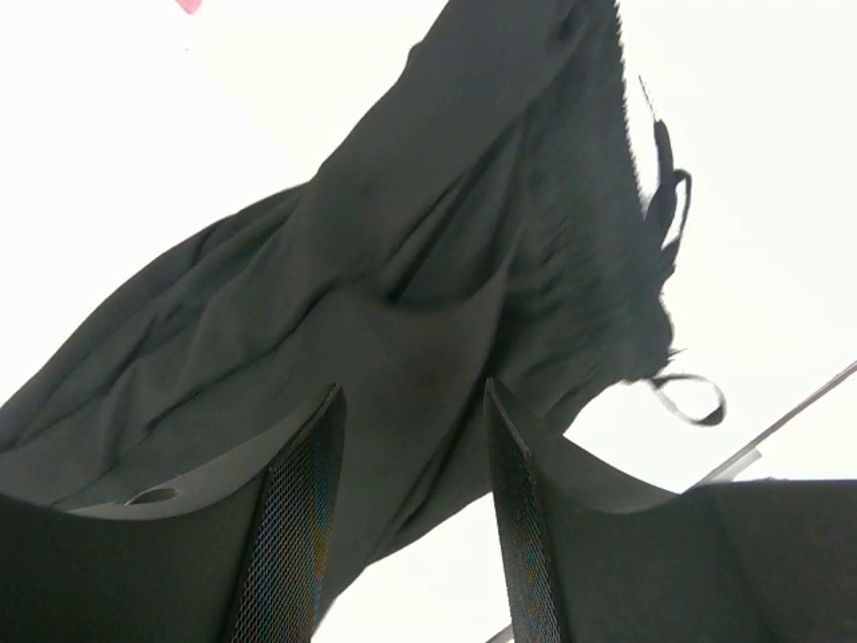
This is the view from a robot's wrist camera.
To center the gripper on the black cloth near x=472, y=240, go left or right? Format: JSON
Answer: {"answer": "right"}
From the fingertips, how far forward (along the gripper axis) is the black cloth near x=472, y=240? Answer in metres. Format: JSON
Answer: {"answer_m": 0.090}
